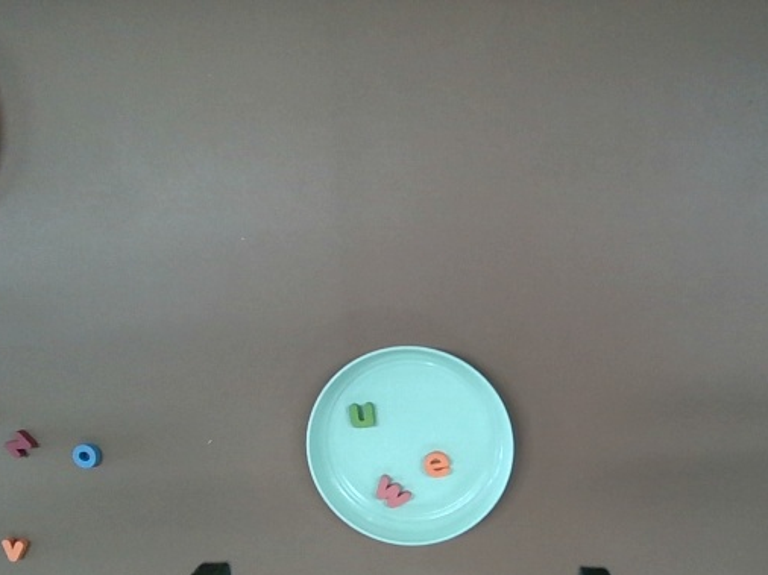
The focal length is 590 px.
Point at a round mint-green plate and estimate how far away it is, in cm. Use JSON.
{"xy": [433, 401], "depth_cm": 57.1}
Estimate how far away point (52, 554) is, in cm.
63.1
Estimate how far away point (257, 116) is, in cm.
53.7
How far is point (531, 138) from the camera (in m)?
0.528
